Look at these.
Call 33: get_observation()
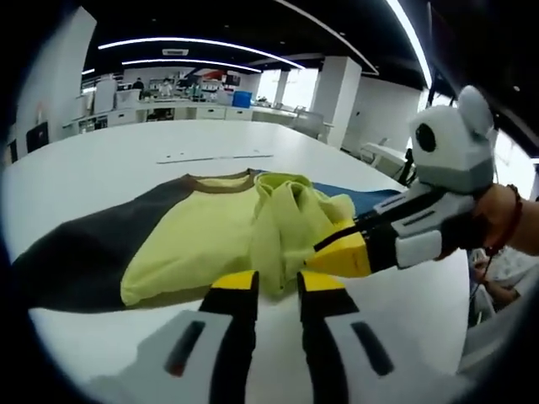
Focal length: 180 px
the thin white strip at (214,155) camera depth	0.39 m
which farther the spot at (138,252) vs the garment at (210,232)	The garment at (210,232)
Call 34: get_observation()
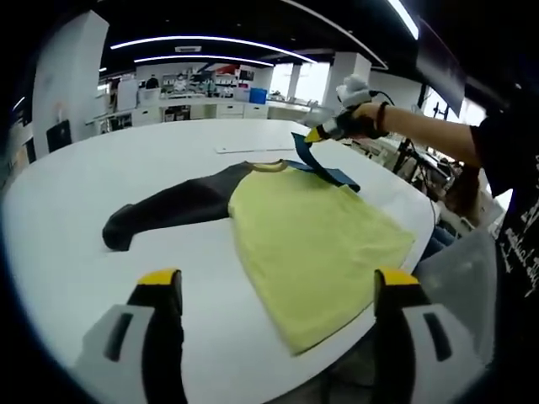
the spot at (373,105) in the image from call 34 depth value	0.27 m
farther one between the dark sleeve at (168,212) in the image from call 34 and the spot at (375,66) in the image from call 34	The spot at (375,66) in the image from call 34
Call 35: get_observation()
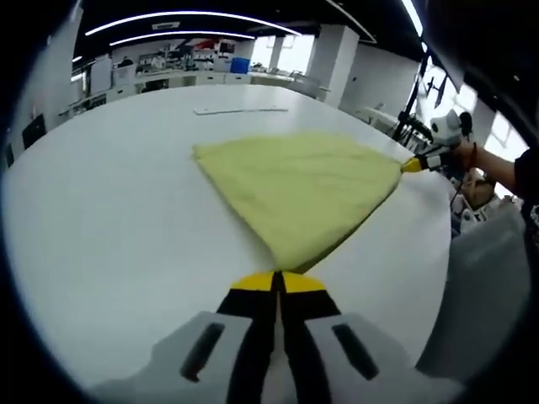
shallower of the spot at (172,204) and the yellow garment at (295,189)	The spot at (172,204)
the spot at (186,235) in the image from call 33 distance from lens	0.17 m
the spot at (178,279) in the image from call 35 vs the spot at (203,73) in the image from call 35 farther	The spot at (203,73) in the image from call 35
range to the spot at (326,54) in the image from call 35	3.00 m
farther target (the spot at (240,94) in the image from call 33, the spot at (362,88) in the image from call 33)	The spot at (362,88) in the image from call 33
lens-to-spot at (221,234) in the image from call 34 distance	0.27 m
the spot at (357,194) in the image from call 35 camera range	0.23 m
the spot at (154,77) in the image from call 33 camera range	4.09 m
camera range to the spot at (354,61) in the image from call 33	3.21 m
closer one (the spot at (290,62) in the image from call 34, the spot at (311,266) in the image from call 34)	The spot at (311,266) in the image from call 34
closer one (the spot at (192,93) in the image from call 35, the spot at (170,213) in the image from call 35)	The spot at (170,213) in the image from call 35
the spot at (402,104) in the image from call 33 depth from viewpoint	3.37 m
